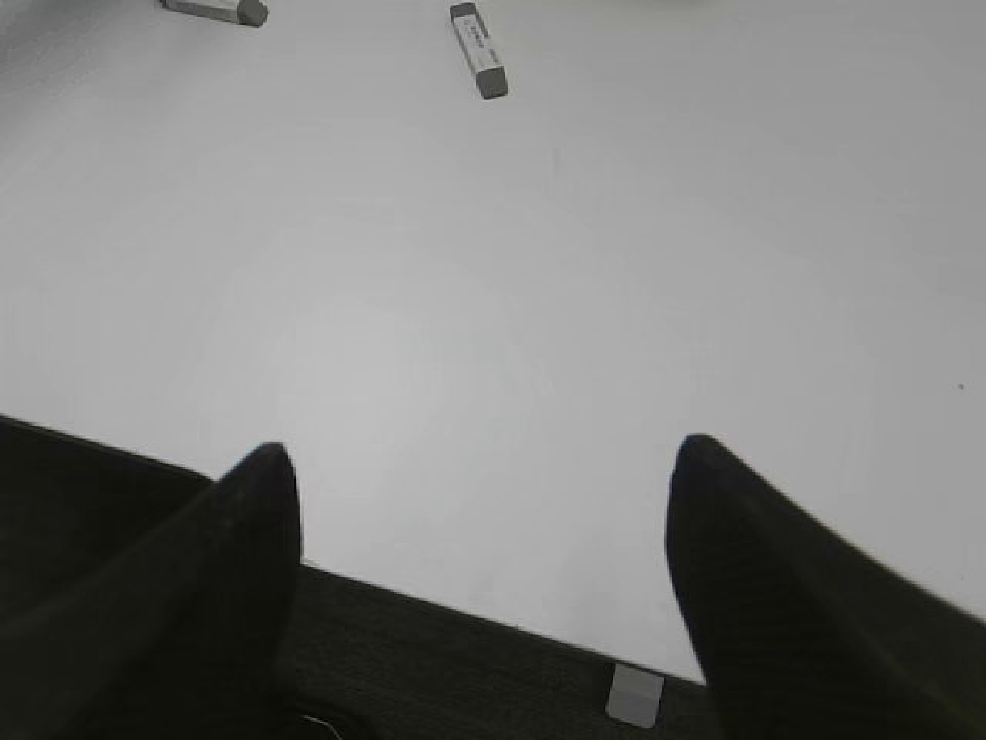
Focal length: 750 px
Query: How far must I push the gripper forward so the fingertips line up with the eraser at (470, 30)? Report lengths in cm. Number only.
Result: 36.8
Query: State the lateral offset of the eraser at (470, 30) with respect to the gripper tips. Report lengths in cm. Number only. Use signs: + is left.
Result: 0.3
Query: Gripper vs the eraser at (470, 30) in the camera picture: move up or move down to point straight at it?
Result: up
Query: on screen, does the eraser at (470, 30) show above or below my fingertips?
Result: above
